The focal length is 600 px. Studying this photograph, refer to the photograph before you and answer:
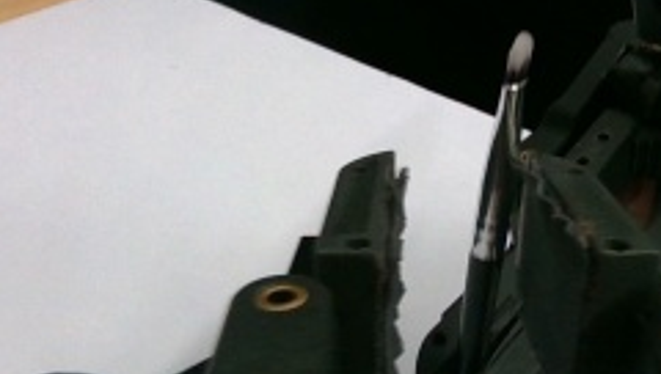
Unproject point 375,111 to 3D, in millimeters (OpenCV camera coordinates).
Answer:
(37, -59, 467)

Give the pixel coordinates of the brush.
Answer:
(497, 215)

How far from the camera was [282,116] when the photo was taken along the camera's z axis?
436mm

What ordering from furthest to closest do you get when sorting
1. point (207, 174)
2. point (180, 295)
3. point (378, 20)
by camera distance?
point (378, 20) → point (207, 174) → point (180, 295)

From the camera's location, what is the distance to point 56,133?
374 mm

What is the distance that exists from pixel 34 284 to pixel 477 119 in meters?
0.341

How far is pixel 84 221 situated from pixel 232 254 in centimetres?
7.7

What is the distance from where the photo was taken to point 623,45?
16.6 centimetres

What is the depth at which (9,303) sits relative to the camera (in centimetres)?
27.9

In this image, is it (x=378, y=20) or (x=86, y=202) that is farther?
(x=378, y=20)

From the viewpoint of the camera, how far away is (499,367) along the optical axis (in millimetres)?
115

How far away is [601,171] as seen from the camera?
150 mm

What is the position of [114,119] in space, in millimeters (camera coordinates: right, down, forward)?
(-135, -43, 396)

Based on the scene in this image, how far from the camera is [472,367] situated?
0.119 meters

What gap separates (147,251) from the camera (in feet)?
1.039

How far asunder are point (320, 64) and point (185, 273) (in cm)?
25.4

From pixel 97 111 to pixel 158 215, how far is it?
105 millimetres

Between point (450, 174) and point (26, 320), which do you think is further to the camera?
point (450, 174)
